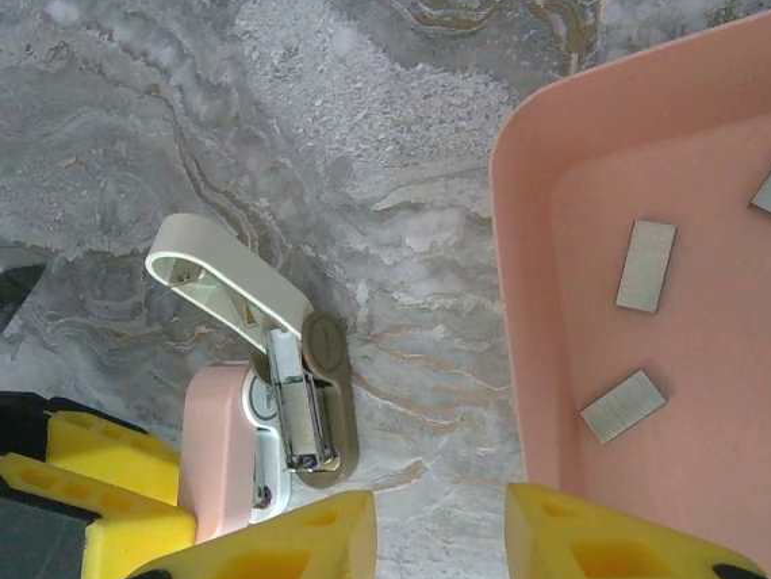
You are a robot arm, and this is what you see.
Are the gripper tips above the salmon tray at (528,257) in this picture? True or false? False.
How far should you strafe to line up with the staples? Right: 6 centimetres.
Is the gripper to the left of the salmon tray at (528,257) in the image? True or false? True.
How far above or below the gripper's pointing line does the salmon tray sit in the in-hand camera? Up: 2 centimetres.
